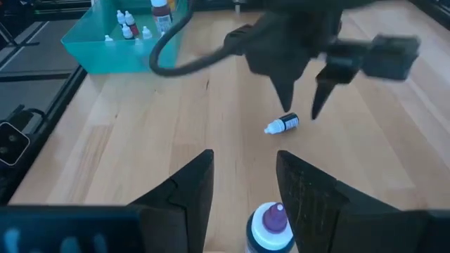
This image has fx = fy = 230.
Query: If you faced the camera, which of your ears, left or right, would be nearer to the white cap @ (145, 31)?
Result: right
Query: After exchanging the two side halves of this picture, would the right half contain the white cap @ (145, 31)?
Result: yes
